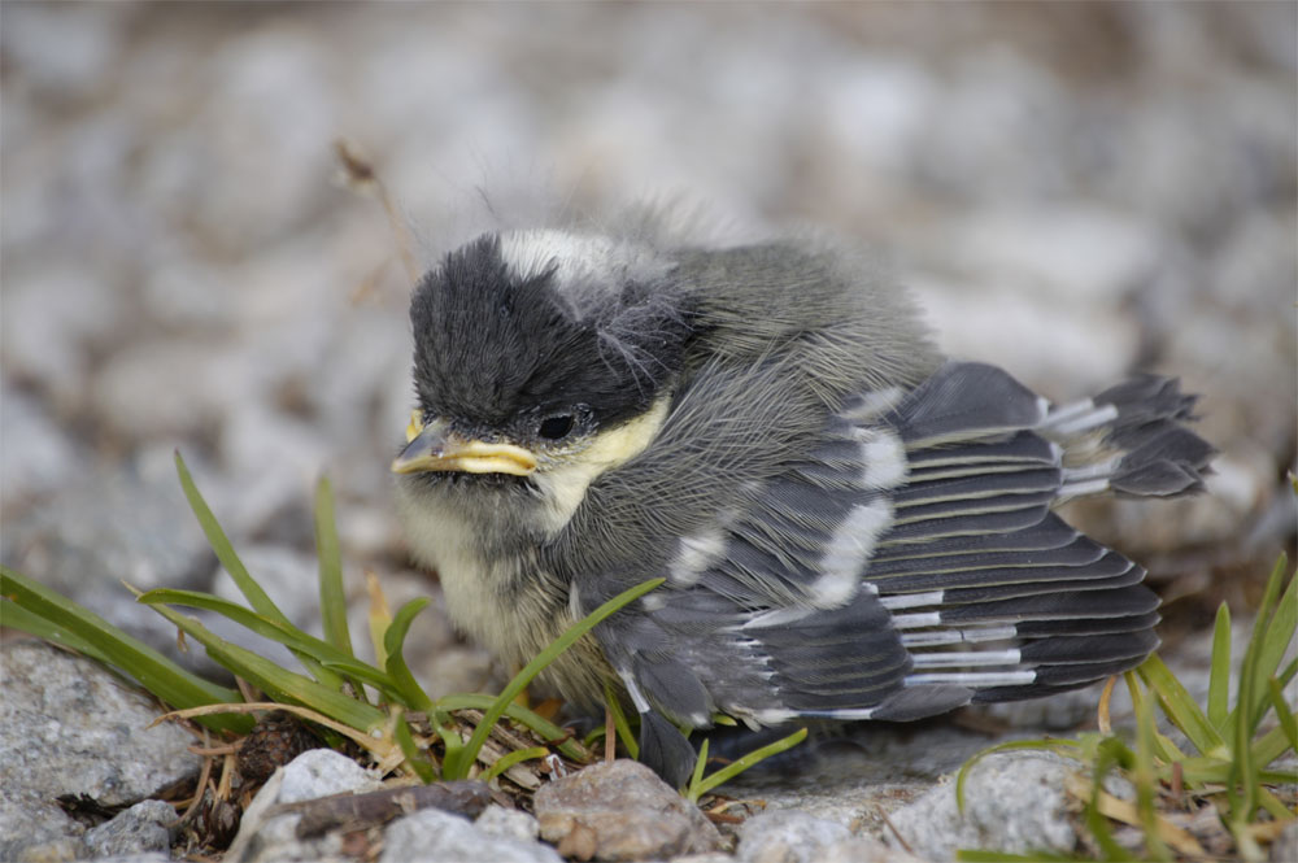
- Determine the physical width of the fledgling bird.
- The fledgling bird is roughly 59 mm across.
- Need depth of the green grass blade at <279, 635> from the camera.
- From the viewpoint of this photo, the green grass blade at <279, 635> is 179 mm away.
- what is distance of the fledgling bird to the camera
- The distance between the camera and the fledgling bird comes out to 184 mm.
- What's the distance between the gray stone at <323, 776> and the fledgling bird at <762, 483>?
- The distance of the gray stone at <323, 776> from the fledgling bird at <762, 483> is about 54 mm.
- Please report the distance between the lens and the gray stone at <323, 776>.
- The estimated depth of the gray stone at <323, 776> from the camera is 167 mm.
